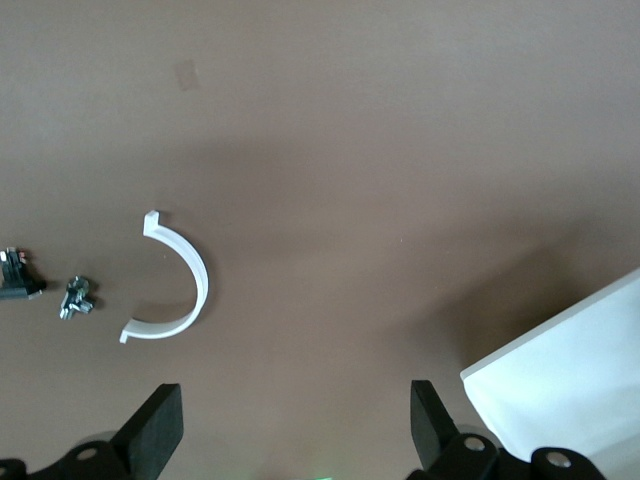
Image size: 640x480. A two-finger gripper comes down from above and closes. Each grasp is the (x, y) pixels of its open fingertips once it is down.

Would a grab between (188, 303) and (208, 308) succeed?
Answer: Yes

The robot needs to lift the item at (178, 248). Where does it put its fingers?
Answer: [[191, 295], [213, 302]]

